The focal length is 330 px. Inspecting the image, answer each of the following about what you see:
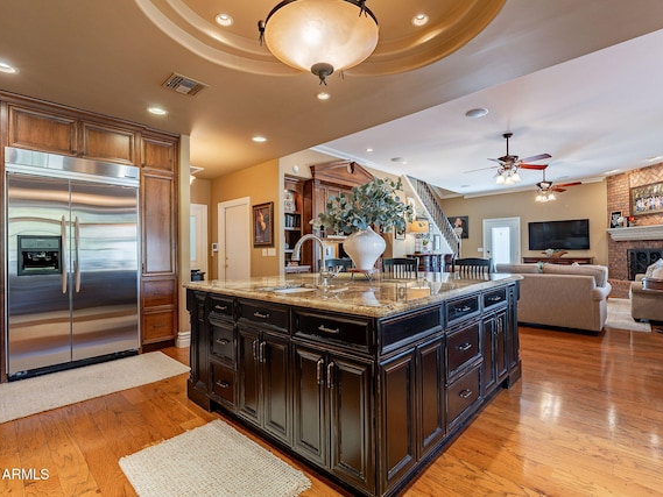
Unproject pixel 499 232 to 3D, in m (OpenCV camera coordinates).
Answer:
(5.39, -0.52, 10.62)

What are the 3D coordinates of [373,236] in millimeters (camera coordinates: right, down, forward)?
(321, -88, 2543)

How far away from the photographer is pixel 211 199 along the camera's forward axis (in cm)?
675

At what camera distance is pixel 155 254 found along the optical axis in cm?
405

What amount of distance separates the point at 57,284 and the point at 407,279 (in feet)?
10.9

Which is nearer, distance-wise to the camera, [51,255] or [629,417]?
[629,417]

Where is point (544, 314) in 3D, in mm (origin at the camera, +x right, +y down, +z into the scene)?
(2961, 922, 4579)

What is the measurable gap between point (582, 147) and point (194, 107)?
21.9 ft

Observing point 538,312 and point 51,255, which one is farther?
point 538,312

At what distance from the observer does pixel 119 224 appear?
3.71 m

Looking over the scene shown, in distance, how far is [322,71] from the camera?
6.14 feet

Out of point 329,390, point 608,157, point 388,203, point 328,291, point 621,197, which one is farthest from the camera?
point 621,197

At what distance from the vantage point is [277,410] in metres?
1.85

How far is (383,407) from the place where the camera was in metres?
1.40

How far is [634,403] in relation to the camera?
2.39m

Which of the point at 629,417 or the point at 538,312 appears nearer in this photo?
the point at 629,417

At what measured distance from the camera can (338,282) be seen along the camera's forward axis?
8.16 feet

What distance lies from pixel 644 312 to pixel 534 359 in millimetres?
2836

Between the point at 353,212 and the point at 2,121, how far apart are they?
3.36 m

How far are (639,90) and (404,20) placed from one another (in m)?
3.45

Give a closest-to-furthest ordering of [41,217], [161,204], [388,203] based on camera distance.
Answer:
[388,203], [41,217], [161,204]

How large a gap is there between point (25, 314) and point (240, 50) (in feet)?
10.1

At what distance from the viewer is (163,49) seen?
2458 mm
